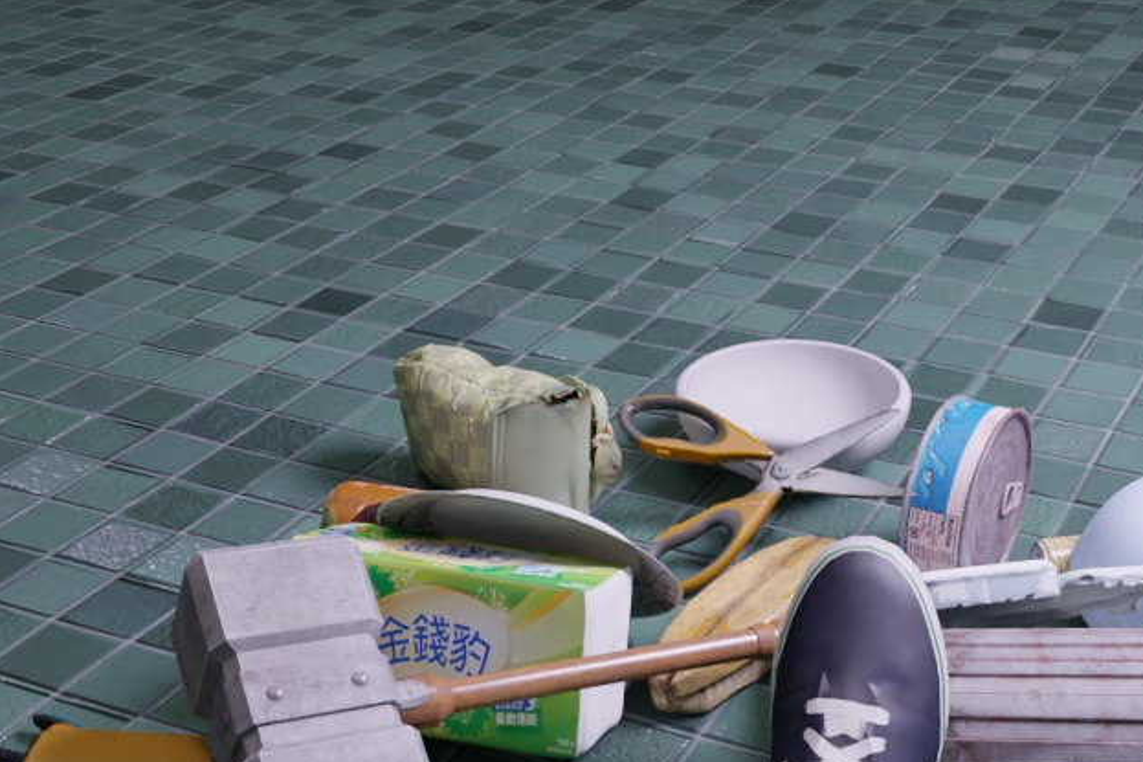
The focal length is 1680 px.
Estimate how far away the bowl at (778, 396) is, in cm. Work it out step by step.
Opposite edges: (690, 362), (905, 426)
True span ≈ 16.9 cm
Span in pixels = √((905 − 690)² + (426 − 362)²) = 224 px
Depth = focal length × true span / span in pixels = 1680 × 16.9 / 224 = 126.7 cm
